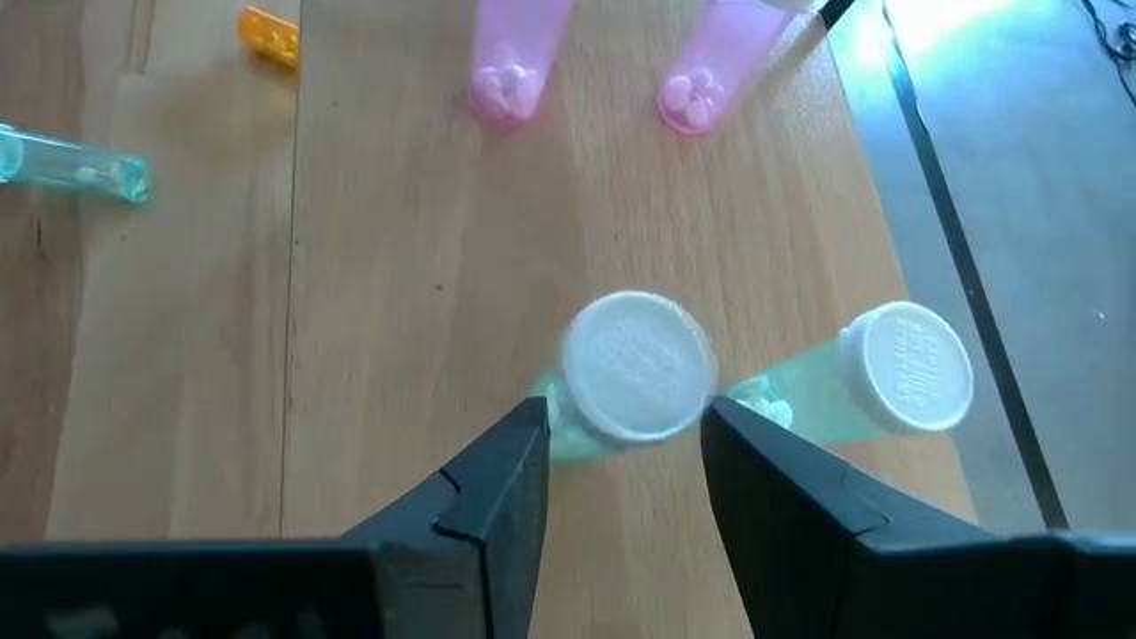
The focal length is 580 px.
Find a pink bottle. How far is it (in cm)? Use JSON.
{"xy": [742, 25], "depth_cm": 16.0}
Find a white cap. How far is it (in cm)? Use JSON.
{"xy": [636, 355], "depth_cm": 9.8}
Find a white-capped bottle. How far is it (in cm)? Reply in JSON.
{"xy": [881, 382], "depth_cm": 11.0}
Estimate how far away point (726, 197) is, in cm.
18.8
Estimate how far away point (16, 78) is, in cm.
28.4
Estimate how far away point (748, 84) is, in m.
0.21
